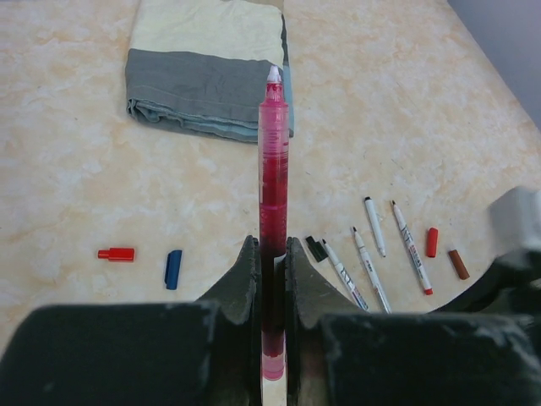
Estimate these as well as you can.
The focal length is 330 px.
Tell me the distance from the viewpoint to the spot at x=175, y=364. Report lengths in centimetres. 3.1 cm.
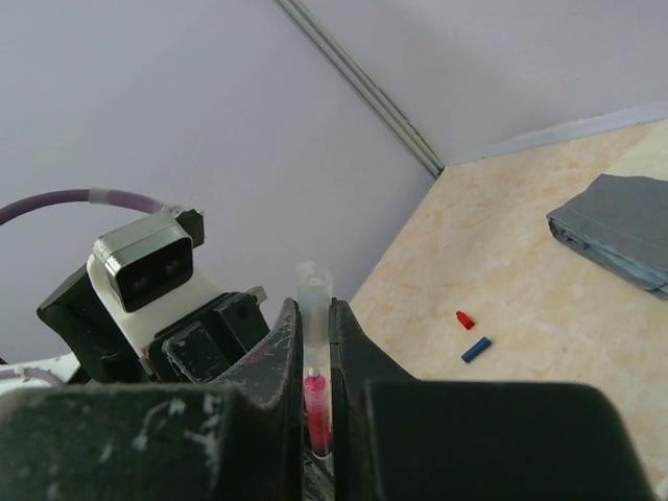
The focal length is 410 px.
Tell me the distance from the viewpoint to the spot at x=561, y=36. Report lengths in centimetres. 58.1 cm.
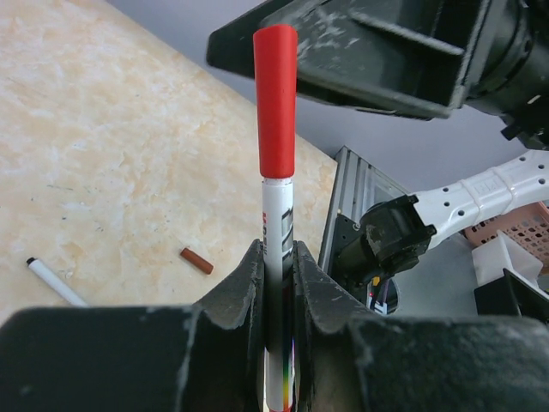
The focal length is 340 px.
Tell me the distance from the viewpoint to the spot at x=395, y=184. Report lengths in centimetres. 77.1 cm.
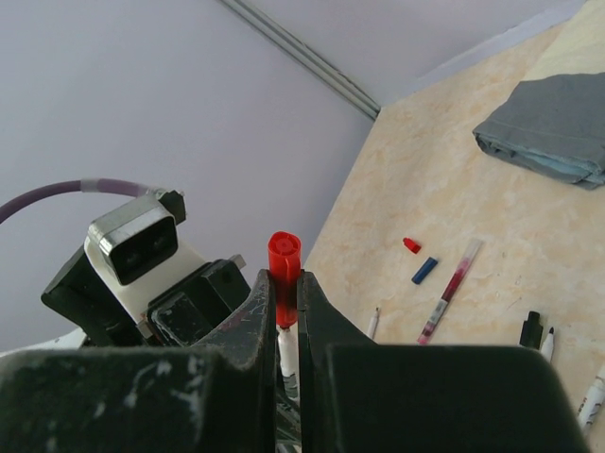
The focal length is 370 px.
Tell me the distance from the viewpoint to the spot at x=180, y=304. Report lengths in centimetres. 21.5 cm.
